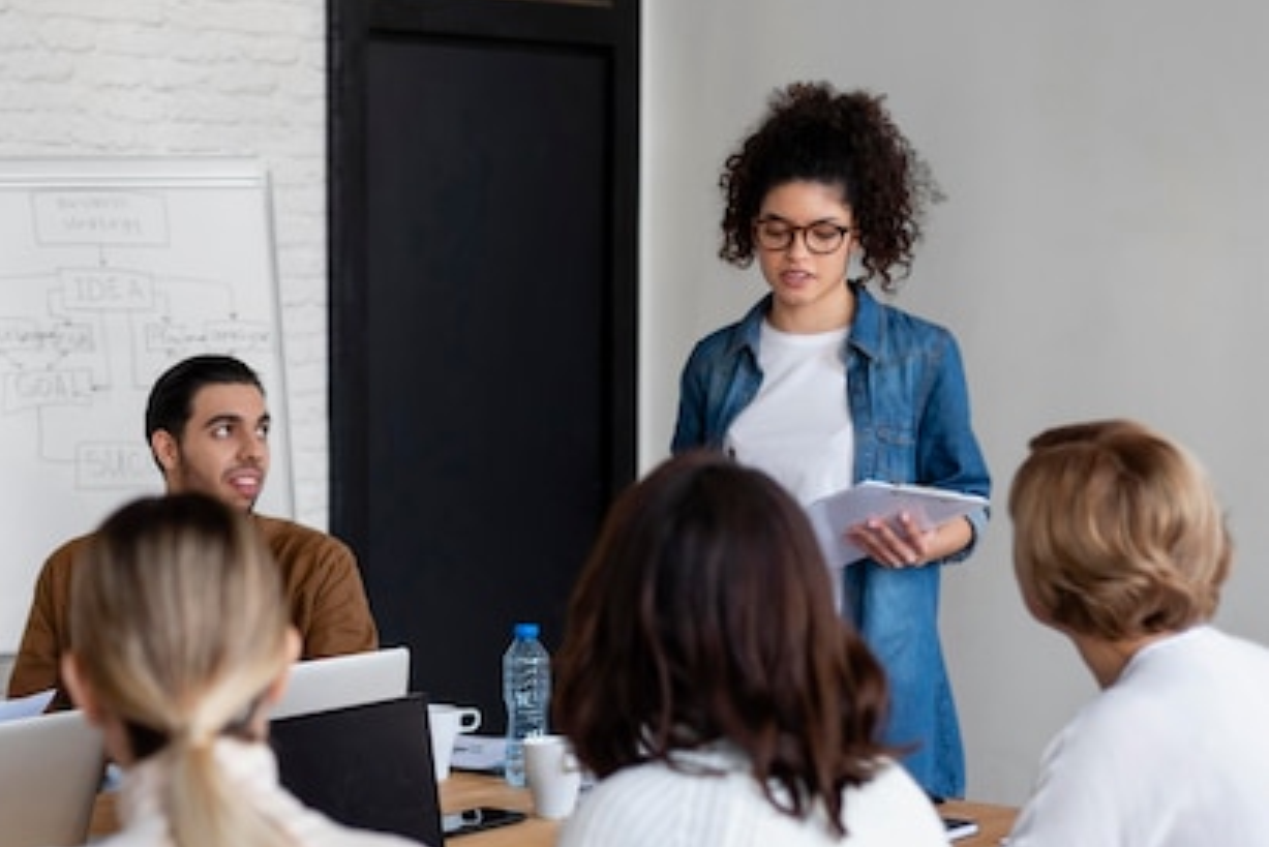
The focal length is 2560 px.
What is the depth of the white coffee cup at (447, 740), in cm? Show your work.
Endpoints: (432, 704), (438, 786)
Physical size ~ 10.8 cm
Size in pixels = sqrt((438 - 432)**2 + (786 - 704)**2) = 82 px
Depth = focal length * physical size / size in pixels = 2560 * 10.8 / 82 = 337.2 cm
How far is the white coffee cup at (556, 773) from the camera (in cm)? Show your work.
Endpoints: (547, 734), (560, 821)
Physical size ~ 11.2 cm
Size in pixels = sqrt((560 - 547)**2 + (821 - 734)**2) = 88 px
Depth = focal length * physical size / size in pixels = 2560 * 11.2 / 88 = 325.8 cm
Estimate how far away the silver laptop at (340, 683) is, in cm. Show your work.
Endpoints: (281, 693), (410, 670)
Physical size ~ 15.1 cm
Size in pixels = sqrt((410 - 281)**2 + (693 - 670)**2) = 131 px
Depth = focal length * physical size / size in pixels = 2560 * 15.1 / 131 = 295.1 cm
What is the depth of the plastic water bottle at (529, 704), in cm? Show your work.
Endpoints: (524, 623), (524, 785)
Physical size ~ 23.8 cm
Size in pixels = 785 - 623 = 162 px
Depth = focal length * physical size / size in pixels = 2560 * 23.8 / 162 = 376.1 cm
